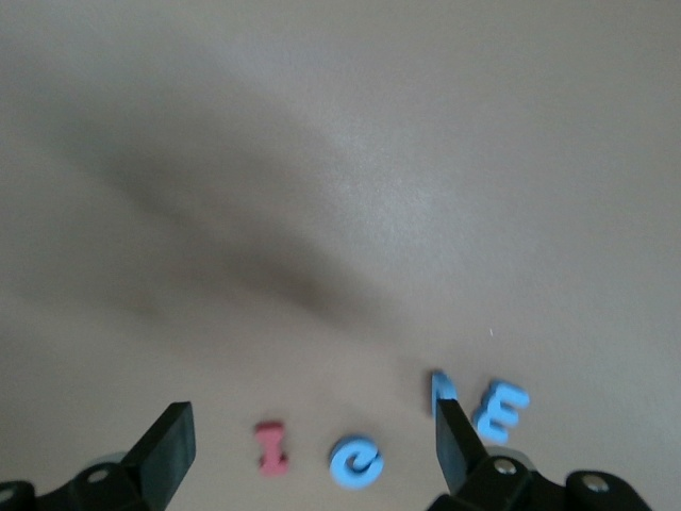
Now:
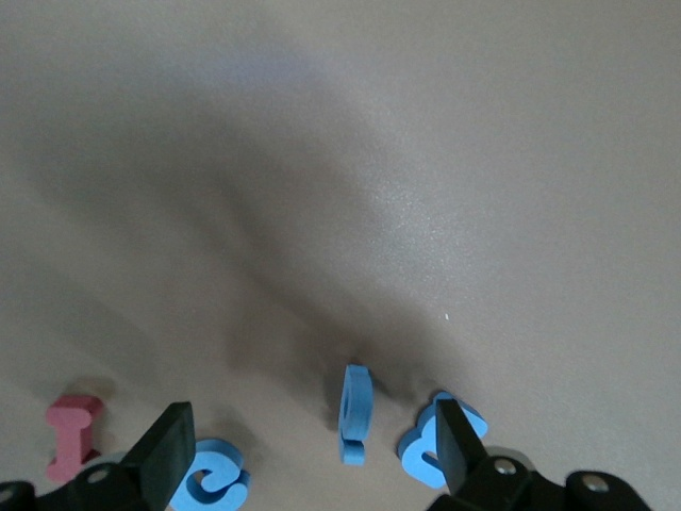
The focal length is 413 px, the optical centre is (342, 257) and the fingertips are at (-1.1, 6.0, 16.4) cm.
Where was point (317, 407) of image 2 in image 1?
[418, 403]
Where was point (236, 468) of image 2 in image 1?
[374, 450]
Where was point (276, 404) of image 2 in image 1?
[392, 405]
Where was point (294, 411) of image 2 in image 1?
[403, 408]
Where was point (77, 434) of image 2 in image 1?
[274, 445]
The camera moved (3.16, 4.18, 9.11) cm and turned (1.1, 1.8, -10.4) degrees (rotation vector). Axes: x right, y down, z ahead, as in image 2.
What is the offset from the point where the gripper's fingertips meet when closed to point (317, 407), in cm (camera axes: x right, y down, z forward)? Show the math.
In image 1: (418, 403)
Lens distortion: small
Without the rotation = (418, 403) rotated by (-1.1, -1.8, 10.4) degrees = (377, 422)
Disparity in x = 377 - 317 = 60 px
Pixels from centre = 377 - 342 = 35 px
Depth = (focal length * move right - pixels from centre * move ahead) / disparity = (413 * 3.16 - 35 * 9.11) / 60 = (1305.08 - 318.85) / 60 = 986.23 / 60 = 16.4 cm
Right of the camera = (x - centre x) * depth / focal length = (317 - 342) * 16.4 / 413 = -1.0 cm
Down from the camera = (y - centre y) * depth / focal length = (407 - 257) * 16.4 / 413 = 6.0 cm
From the fingertips = (right, down, depth) - fingertips = (-1.0, 6.0, 16.4) - (-1.1, 6.0, 16.4) = (0.1, 0.0, 0.0) cm
Would closing now pinch that exact spot? yes
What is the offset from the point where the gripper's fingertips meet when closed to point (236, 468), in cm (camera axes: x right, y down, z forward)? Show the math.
In image 1: (374, 450)
Lens distortion: small
Without the rotation = (374, 450) rotated by (-1.1, -1.8, 10.4) degrees = (325, 461)
Disparity in x = 325 - 236 = 89 px
Pixels from centre = 325 - 342 = -17 px
Depth = (focal length * move right - pixels from centre * move ahead) / disparity = (413 * 3.16 - (-17) * 9.11) / 89 = (1305.08 - (-154.87)) / 89 = 1459.95 / 89 = 16.4 cm
Right of the camera ~ -4.3 cm
Down from the camera ~ 8.5 cm
From the fingertips = (right, down, depth) - fingertips = (-4.3, 8.5, 16.4) - (-1.1, 6.0, 16.4) = (-3.2, 2.5, 0.0) cm
Would closing now pinch that exact spot? no
